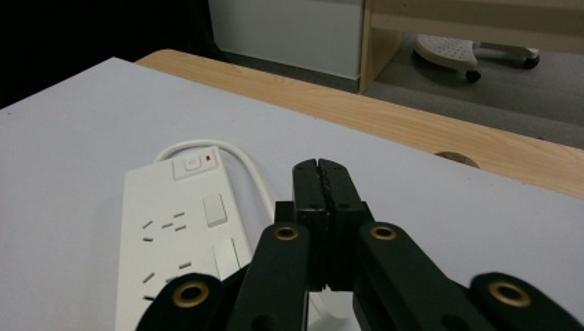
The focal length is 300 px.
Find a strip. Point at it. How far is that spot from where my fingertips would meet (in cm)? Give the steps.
Where the fingertips would meet: pixel (315, 182), depth ≈ 11.2 cm
Strip: pixel (171, 233), depth ≈ 21.1 cm
Ahead = object depth − fingertip depth = 21.1 − 11.2 = 9.9 cm
Right of the fingertips ≈ -9.4 cm
Down from the fingertips ≈ 4.2 cm
Total distance = √(ahead² + right² + down²) = √(9.9² + (-9.4)² + 4.2²) = 14.3 cm
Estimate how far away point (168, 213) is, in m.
0.23
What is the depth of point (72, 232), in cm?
25.2
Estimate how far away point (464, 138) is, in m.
0.32
